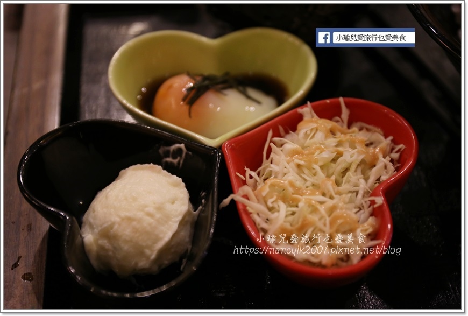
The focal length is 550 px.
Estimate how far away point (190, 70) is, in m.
0.290
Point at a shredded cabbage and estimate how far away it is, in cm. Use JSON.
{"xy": [320, 188], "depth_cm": 21.4}
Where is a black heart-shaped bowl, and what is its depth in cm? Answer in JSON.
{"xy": [93, 169], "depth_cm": 23.9}
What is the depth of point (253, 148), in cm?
23.5
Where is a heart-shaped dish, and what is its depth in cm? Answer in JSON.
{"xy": [206, 61], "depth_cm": 28.8}
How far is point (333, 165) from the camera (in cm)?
22.4
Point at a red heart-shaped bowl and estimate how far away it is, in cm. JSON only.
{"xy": [385, 190], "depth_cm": 21.3}
